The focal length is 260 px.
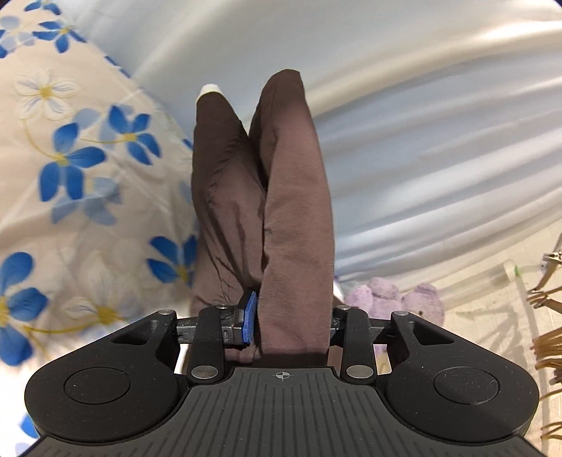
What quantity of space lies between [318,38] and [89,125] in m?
0.36

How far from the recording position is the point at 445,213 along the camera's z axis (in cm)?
64.1

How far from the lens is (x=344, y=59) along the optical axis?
356mm

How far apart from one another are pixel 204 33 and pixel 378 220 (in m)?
0.60

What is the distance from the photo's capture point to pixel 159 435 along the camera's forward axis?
3.8 cm

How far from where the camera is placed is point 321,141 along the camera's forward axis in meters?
0.51

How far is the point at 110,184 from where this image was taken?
259mm

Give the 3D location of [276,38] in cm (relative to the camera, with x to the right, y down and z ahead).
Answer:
(-0.7, -30.6, 33.6)

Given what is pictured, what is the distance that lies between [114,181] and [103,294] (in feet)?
0.44

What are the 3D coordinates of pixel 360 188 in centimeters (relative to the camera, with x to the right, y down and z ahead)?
(19.1, -10.6, 60.8)

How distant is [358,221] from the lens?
700 millimetres

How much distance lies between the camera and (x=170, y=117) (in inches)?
16.40

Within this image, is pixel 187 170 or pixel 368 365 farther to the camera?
pixel 187 170

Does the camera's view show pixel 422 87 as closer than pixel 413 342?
No

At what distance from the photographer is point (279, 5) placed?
285 millimetres

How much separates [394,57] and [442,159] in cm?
28.4

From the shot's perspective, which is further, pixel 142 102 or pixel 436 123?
pixel 436 123

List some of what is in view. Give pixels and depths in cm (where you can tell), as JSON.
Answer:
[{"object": "pale blue-white curtain", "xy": [421, 122], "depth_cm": 44.7}, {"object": "dark brown cotton garment", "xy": [281, 210]}]
